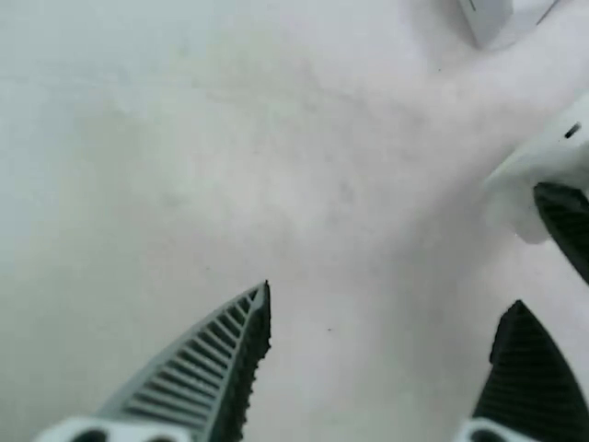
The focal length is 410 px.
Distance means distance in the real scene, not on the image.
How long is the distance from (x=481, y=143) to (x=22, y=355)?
0.713ft

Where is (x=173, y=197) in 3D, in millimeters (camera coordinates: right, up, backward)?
(-55, 11, -187)

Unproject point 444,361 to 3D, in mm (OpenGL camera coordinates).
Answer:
(57, -53, -159)

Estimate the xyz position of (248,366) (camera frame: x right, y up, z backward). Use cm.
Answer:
(-1.1, -3.4, -9.8)

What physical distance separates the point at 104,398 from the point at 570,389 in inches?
6.61

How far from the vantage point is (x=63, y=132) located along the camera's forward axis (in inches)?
7.94

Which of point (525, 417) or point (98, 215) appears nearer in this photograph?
point (525, 417)

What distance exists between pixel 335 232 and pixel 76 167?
0.13 m

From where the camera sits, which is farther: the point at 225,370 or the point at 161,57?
the point at 161,57

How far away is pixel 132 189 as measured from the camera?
191 millimetres

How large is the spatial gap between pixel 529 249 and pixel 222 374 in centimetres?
13.1

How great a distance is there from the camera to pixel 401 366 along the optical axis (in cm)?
16.1

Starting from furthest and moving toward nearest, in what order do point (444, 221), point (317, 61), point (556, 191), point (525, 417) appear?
point (317, 61) > point (444, 221) > point (556, 191) > point (525, 417)

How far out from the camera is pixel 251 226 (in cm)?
18.0

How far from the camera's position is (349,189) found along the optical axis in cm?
17.6

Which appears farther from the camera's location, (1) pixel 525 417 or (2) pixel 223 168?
(2) pixel 223 168

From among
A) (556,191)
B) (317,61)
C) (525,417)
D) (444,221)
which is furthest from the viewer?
(317,61)

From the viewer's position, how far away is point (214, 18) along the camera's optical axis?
20.1cm

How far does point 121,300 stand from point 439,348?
5.25 inches

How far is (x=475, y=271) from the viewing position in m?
0.16

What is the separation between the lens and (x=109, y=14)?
211 millimetres

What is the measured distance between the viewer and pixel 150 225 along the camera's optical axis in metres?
0.19

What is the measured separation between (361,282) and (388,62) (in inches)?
3.84
